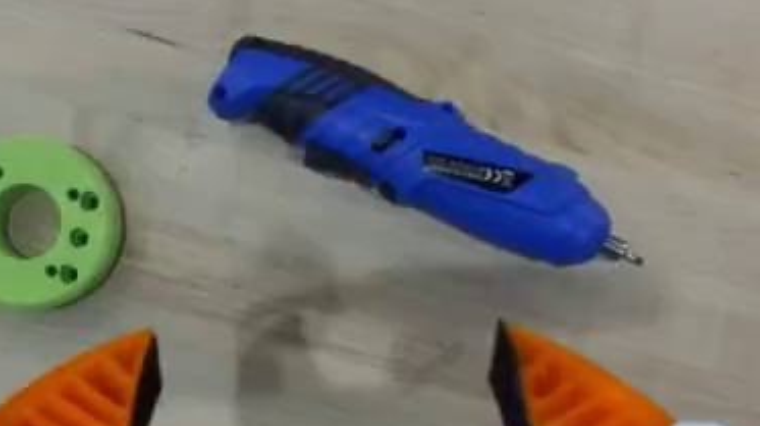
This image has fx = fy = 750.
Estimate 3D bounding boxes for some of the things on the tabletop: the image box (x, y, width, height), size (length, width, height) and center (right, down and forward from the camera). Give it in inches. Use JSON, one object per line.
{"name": "blue electric screwdriver", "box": [210, 37, 434, 228], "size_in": [8.1, 2.0, 2.1], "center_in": [0.8, -1.0, 14.6]}

